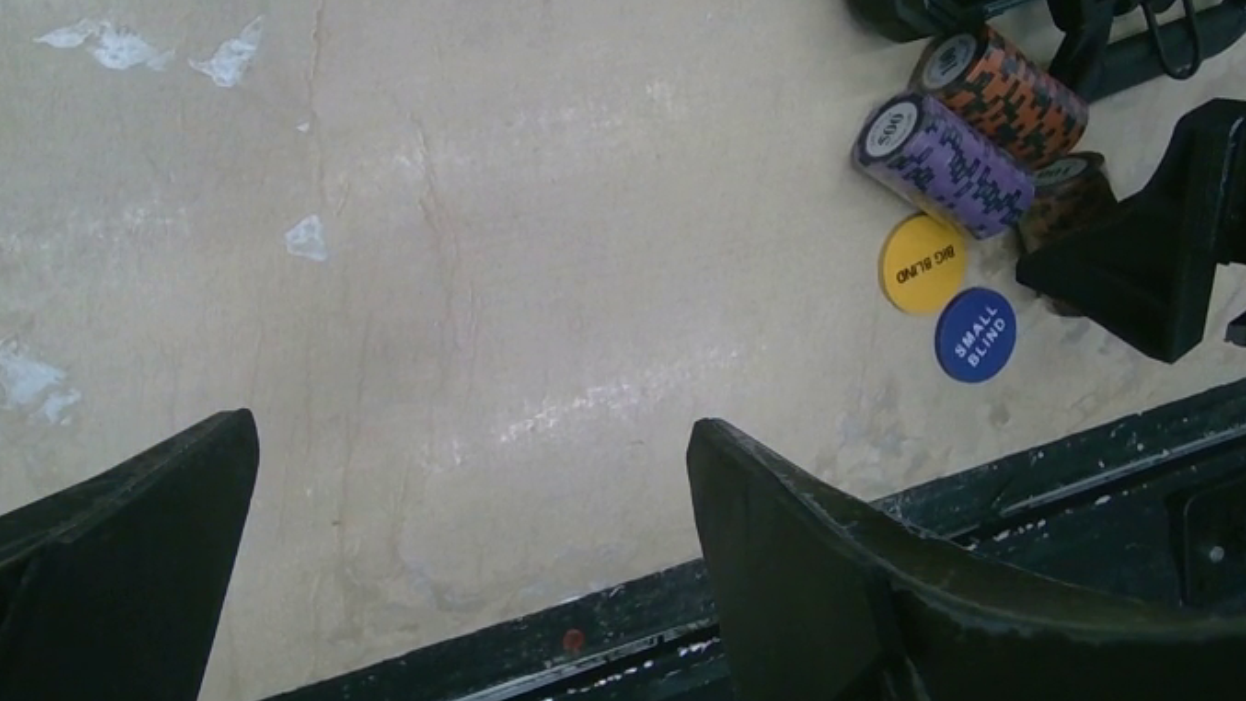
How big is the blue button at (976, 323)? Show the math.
Actual size ≈ 4.8 cm
Edge pixels: (976, 287), (976, 381)
Apparent size = 381 - 287 = 94 px
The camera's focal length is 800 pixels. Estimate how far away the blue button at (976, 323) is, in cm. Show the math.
Depth = focal length × actual size / apparent size = 800 × 4.8 / 94 = 40.9 cm
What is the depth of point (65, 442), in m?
0.29
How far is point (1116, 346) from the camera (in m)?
0.42
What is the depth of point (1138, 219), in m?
0.32
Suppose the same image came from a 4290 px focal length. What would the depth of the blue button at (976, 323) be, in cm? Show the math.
Depth = focal length × actual size / apparent size = 4290 × 4.8 / 94 = 219.1 cm
